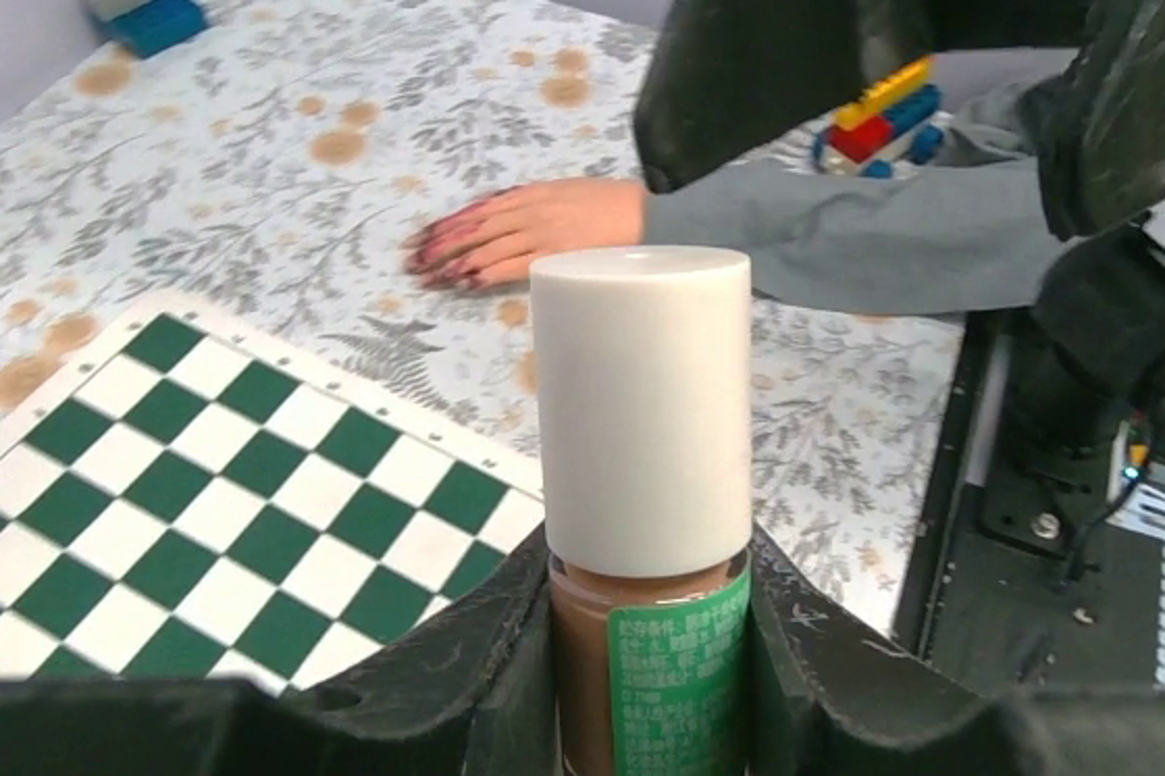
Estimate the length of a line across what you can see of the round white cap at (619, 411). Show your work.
Actual size ≈ 2.1 cm
Edges: (540, 412), (750, 411)
Apparent size = √((750 − 540)² + (412 − 411)²) = 210 px
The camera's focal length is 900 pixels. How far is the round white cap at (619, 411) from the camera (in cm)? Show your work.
Distance = focal length × actual size ÷ apparent size = 900 × 2.1 ÷ 210 = 9.0 cm
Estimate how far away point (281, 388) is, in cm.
53.6
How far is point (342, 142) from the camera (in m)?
0.662
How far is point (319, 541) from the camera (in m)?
0.482
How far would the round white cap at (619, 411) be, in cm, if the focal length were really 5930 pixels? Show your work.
Distance = focal length × actual size ÷ apparent size = 5930 × 2.1 ÷ 210 = 59.3 cm
